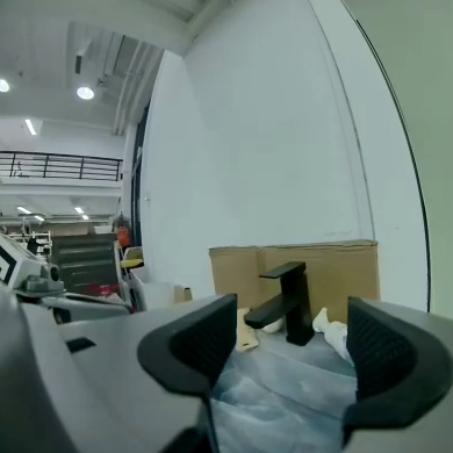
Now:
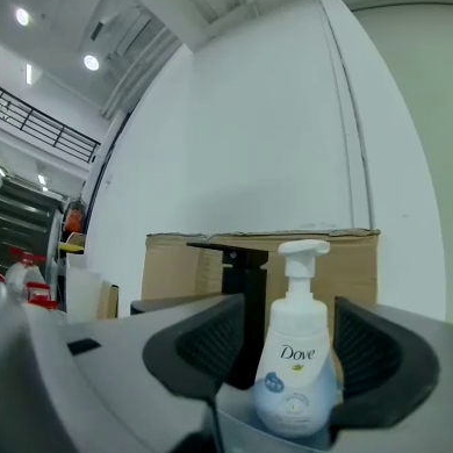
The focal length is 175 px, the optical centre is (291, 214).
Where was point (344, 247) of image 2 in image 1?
[353, 255]
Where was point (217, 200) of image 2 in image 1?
[258, 217]
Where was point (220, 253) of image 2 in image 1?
[272, 261]
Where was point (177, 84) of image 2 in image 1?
[179, 95]
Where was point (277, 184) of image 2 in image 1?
[301, 202]
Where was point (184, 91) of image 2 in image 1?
[189, 104]
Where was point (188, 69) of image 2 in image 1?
[184, 77]
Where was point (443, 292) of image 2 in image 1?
[424, 281]
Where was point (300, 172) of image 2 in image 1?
[317, 192]
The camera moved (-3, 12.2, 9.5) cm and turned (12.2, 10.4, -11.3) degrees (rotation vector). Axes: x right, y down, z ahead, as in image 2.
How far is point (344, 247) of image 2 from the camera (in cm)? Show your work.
In image 1: (353, 255)
Lens distortion: small
Without the rotation = (353, 255) rotated by (-12.2, -10.4, 11.3) degrees = (310, 303)
Parallax in y = 303 - 247 = 56 px
Pixels from centre = 303 - 214 = 89 px
Depth = (focal length * move down - pixels from centre * move ahead) / parallax = (175 * 12.2 - 89 * 9.5) / 56 = (2135 - 845.5) / 56 = 1289.5 / 56 = 23.0 cm
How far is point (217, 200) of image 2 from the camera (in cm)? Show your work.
In image 1: (258, 217)
Lens distortion: small
Without the rotation = (258, 217) rotated by (-12.2, -10.4, 11.3) degrees = (219, 246)
Parallax in y = 246 - 200 = 46 px
Pixels from centre = 246 - 214 = 32 px
Depth = (focal length * move down - pixels from centre * move ahead) / parallax = (175 * 12.2 - 32 * 9.5) / 46 = (2135 - 304) / 46 = 1831 / 46 = 39.8 cm
